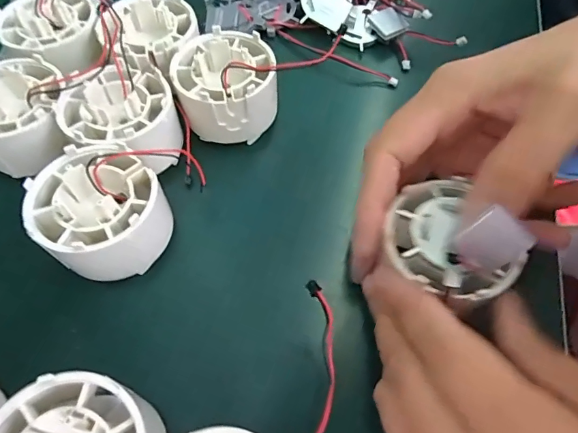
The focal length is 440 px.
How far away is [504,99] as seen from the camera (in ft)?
0.51

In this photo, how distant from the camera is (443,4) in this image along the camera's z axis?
30.4 centimetres

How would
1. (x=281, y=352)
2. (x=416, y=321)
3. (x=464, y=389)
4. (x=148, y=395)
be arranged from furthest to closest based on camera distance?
1. (x=281, y=352)
2. (x=148, y=395)
3. (x=416, y=321)
4. (x=464, y=389)

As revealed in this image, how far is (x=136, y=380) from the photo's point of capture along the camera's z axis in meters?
0.18

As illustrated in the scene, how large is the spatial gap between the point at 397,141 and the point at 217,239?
10.9 cm

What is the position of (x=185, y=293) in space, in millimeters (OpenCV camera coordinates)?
(-50, 38, 214)

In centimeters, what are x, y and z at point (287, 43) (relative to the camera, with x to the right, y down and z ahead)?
(-0.1, -11.2, 28.4)

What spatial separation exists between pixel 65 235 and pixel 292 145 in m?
0.13

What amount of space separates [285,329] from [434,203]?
0.10 meters

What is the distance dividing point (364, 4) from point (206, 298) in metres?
0.22

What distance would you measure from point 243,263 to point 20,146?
118 millimetres

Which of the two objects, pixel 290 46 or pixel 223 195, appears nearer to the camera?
pixel 223 195

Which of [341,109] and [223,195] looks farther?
[341,109]

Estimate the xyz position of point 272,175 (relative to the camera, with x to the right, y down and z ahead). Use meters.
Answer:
(-0.009, -0.023, 0.246)

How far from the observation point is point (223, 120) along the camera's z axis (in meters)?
0.22

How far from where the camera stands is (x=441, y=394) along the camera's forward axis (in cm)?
12.6

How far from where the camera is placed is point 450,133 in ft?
0.55

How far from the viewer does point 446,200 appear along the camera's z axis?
0.17m

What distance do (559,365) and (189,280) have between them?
159mm

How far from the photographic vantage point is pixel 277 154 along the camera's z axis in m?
0.25

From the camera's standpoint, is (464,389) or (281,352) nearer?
(464,389)

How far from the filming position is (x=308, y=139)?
10.02 inches

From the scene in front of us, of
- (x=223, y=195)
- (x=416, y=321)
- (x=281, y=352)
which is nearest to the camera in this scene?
(x=416, y=321)
